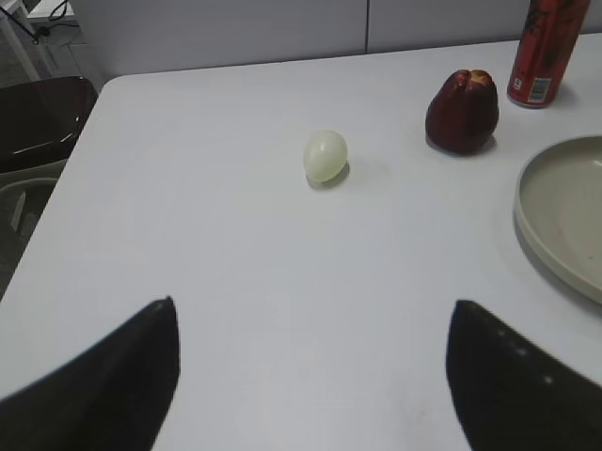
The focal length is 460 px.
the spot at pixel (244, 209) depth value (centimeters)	50
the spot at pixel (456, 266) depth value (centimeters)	42
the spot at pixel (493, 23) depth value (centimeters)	69
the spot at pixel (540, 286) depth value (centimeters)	40
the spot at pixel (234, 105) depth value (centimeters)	64
